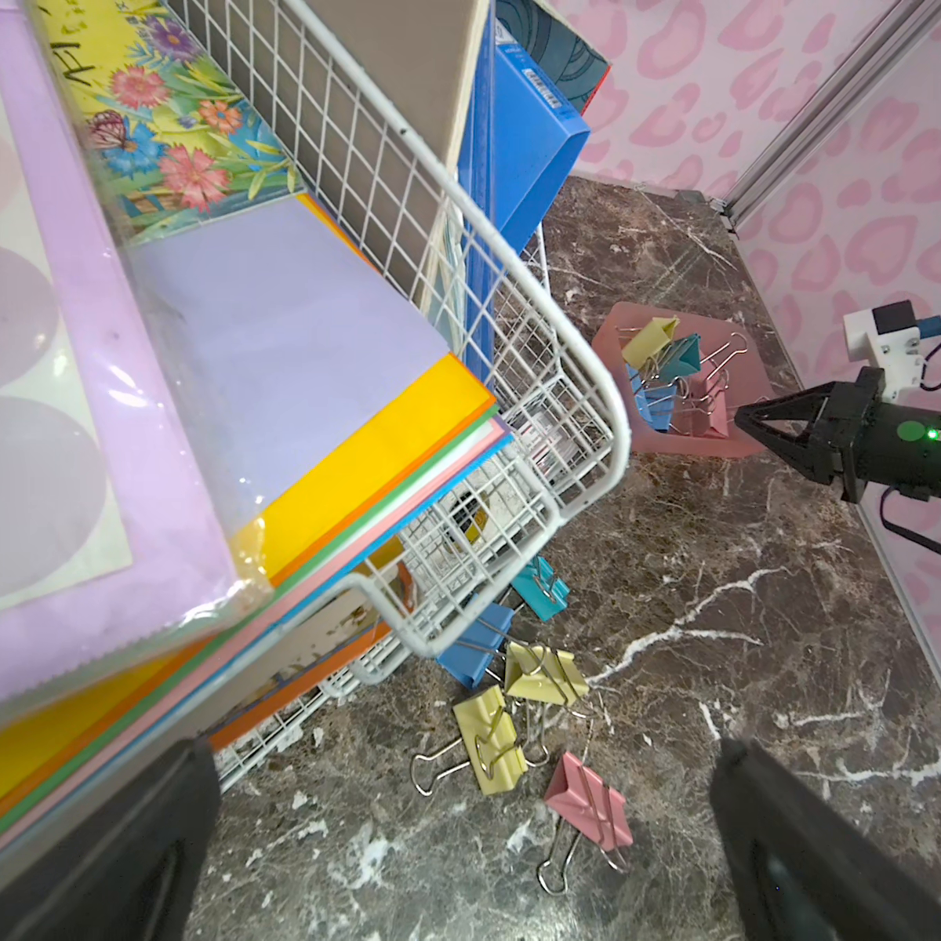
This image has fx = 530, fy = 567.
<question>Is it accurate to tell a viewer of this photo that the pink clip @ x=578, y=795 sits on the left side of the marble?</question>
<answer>yes</answer>
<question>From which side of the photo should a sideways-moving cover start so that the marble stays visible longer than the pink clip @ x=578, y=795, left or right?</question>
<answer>left</answer>
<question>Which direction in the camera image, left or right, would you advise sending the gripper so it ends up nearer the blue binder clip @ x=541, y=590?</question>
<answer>right</answer>
